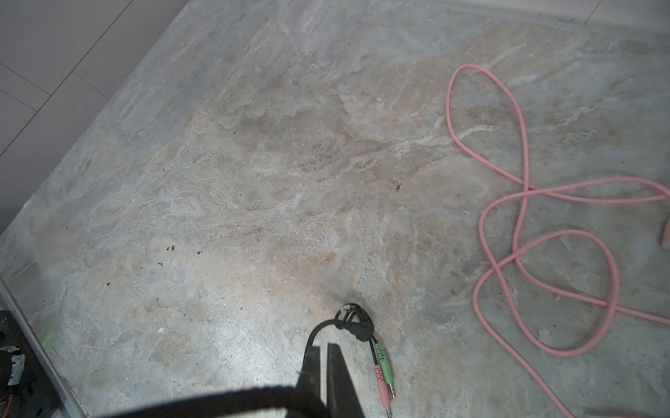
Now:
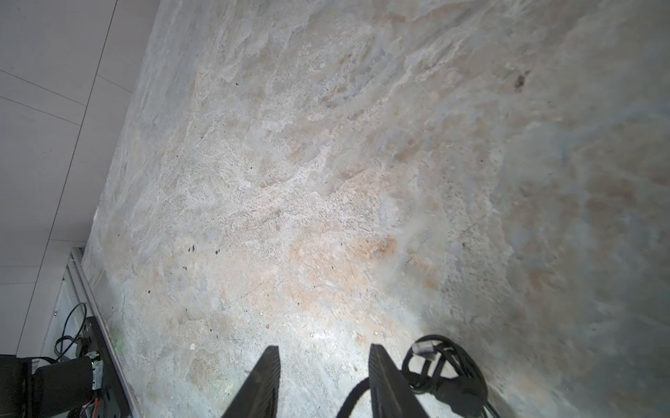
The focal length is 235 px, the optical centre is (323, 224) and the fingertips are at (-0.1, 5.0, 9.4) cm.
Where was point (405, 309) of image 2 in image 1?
[337, 292]
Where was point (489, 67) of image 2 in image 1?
[387, 176]
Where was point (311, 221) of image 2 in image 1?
[284, 238]
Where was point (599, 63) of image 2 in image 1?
[424, 189]
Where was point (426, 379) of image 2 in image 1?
[345, 322]
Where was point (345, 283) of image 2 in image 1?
[303, 278]
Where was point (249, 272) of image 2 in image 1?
[229, 269]
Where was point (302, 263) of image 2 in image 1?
[274, 264]
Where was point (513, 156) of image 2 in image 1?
[393, 220]
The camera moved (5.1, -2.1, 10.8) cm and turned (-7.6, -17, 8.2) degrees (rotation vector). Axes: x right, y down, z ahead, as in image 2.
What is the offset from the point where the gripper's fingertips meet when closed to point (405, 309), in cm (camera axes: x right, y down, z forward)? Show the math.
Same point in image 1: (337, 292)
Lens distortion: small
Corrected for the turn = (337, 292) rotated by (7.6, 17, -8.2) degrees = (417, 255)
Shift in y = 255 − 309 = -54 px
Pixels from centre = 255 − 224 = 31 px
Depth = (focal length × move down − pixels from centre × move ahead) / shift = (235 × (-2.1) − 31 × 10.8) / (-54) = (-493.5 − 334.8) / (-54) = -828.3 / (-54) = 15.3 cm
Right of the camera ≈ 5.4 cm
Down from the camera ≈ 5.2 cm
From the fingertips = (right, down, depth) − fingertips = (5.4, 5.2, 15.3) − (-0.1, 5.0, 9.4) = (5.5, 0.2, 5.9) cm
Is that point where the fingertips would close? no
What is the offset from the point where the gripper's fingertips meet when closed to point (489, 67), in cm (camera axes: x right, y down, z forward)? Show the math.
Same point in image 1: (387, 176)
Lens distortion: small
Corrected for the turn = (387, 176) rotated by (7.6, 17, -8.2) degrees = (464, 117)
Shift in y = 117 − 67 = 50 px
Pixels from centre = 117 − 224 = -107 px
Depth = (focal length × move down − pixels from centre × move ahead) / shift = (235 × (-2.1) − (-107) × 10.8) / 50 = (-493.5 − (-1155.6)) / 50 = 662.1 / 50 = 13.2 cm
Right of the camera ≈ 9.3 cm
Down from the camera ≈ -8.2 cm
From the fingertips = (right, down, depth) − fingertips = (9.3, -8.2, 13.2) − (-0.1, 5.0, 9.4) = (9.4, -13.2, 3.8) cm
Is that point where the fingertips would close? no
